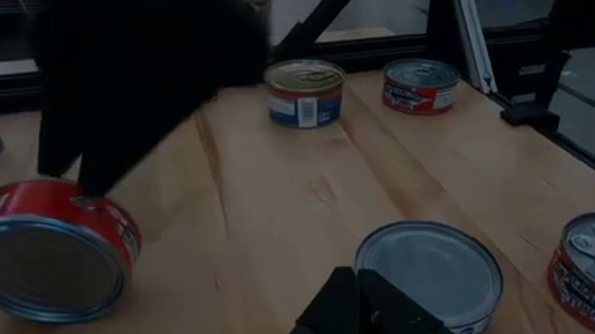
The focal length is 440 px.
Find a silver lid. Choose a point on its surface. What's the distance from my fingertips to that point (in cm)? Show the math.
Where the fingertips would meet: pixel (363, 292), depth ≈ 11.0 cm
Silver lid: pixel (423, 254), depth ≈ 26.8 cm
Forward = object depth - fingertip depth = 26.8 - 11.0 = 15.8 cm
Right of the fingertips ≈ 5.1 cm
Down from the fingertips ≈ 0.5 cm
Distance = √(forward² + right² + down²) = √(15.8² + 5.1² + 0.5²) = 16.6 cm
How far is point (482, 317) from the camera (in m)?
0.23
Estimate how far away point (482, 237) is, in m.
0.33
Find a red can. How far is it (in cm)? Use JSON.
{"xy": [48, 250], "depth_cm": 23.1}
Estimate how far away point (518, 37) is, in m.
0.65
